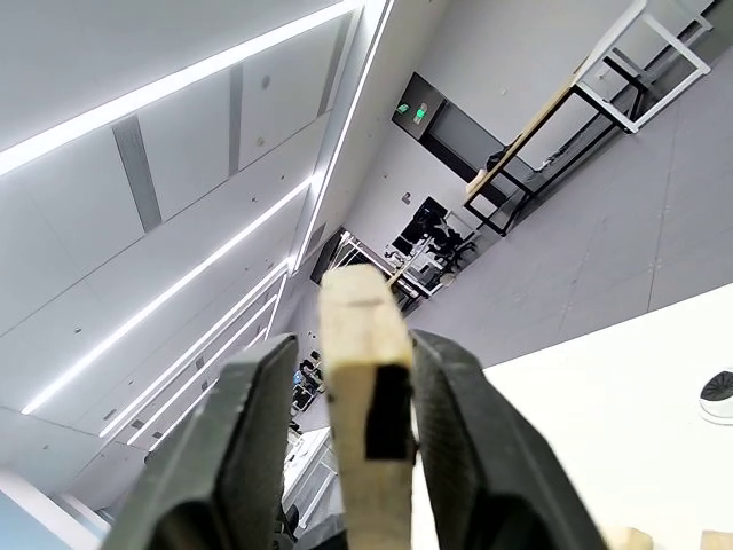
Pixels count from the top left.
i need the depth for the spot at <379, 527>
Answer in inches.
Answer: 3.3 in.
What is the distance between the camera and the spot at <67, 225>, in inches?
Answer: 74.9 in.
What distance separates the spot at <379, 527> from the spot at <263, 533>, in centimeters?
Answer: 2.7 cm.
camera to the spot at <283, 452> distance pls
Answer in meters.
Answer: 0.087 m.
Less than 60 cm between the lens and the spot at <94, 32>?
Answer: No.
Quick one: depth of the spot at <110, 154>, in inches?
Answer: 73.3 in.
